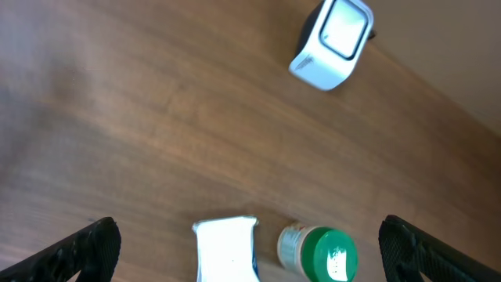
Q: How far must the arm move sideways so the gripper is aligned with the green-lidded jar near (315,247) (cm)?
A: 7.3 cm to the right.
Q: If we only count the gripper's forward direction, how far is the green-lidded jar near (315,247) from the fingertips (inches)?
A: Around 5.1 in.
